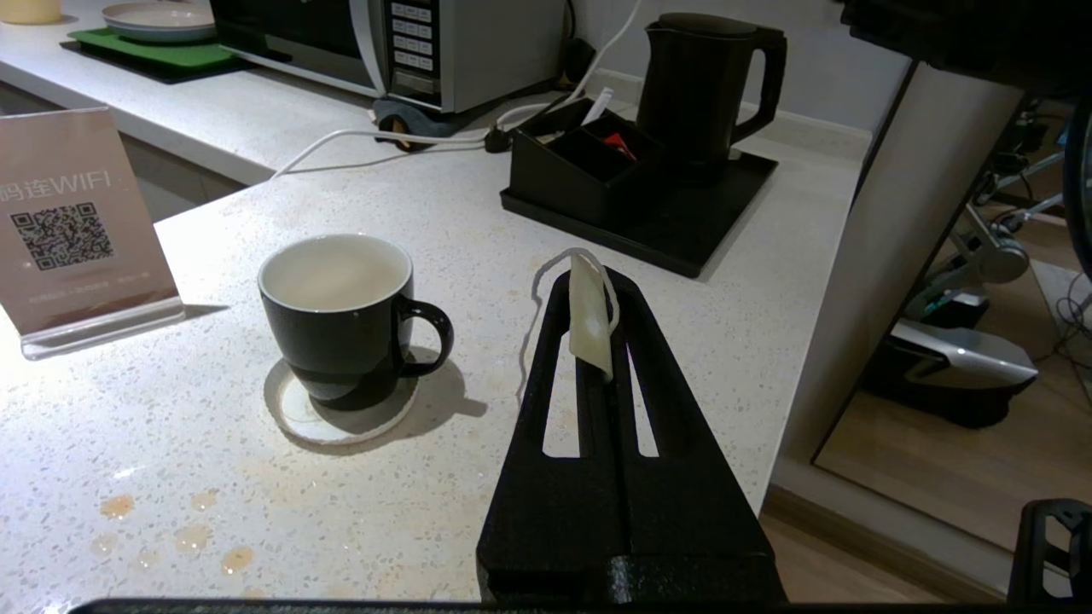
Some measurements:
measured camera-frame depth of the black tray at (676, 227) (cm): 62
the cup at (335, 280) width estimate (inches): 4
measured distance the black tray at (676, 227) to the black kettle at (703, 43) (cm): 21
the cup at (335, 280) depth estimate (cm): 37
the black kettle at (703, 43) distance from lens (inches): 25
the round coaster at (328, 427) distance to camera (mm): 373
